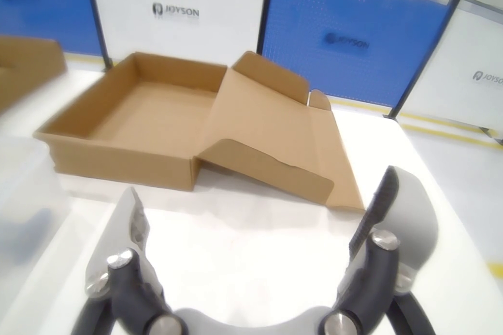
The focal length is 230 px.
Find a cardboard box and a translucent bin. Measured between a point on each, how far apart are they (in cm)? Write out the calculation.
Cardboard box: pixel (155, 117), depth ≈ 45.6 cm
Translucent bin: pixel (13, 203), depth ≈ 20.3 cm
Difference in the image plane ≈ 14.5 cm
Depth difference = 45.6 - 20.3 = 25.3 cm
Total distance = √(difference in the image plane² + depth difference²) = √(14.5² + 25.3²) = 29.2 cm
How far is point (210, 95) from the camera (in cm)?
54.2
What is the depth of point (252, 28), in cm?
201.6
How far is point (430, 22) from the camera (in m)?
1.885
